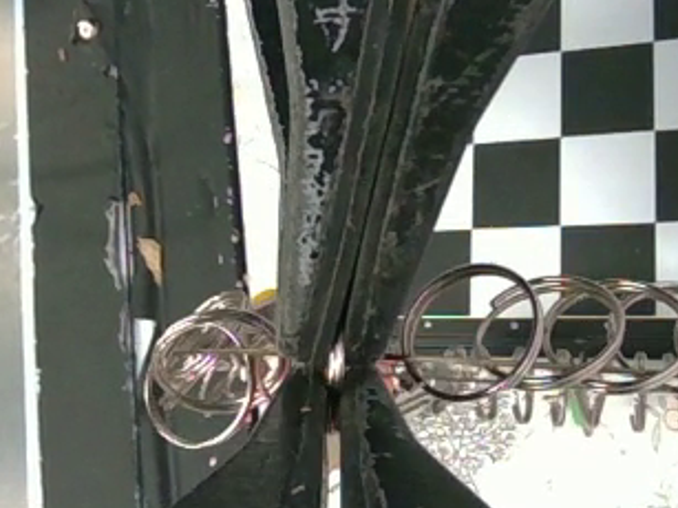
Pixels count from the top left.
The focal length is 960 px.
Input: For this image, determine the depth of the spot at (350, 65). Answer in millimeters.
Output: Roughly 110 millimeters.
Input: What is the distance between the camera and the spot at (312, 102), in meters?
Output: I'd say 0.113 meters.
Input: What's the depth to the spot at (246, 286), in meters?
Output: Approximately 0.448 meters.
